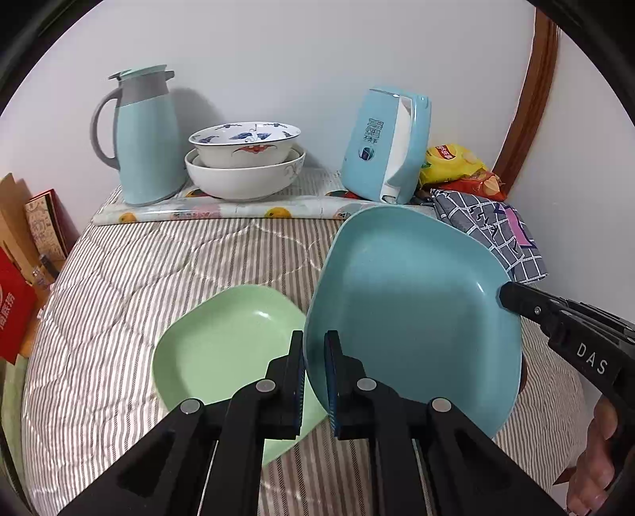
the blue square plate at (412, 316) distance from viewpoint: 14.6 cm.
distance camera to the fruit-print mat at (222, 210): 32.2 cm.
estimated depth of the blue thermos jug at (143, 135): 25.7 cm.
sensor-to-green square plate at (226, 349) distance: 20.7 cm.
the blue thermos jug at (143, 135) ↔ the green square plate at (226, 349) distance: 33.8 cm.
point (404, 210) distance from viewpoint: 15.1 cm.
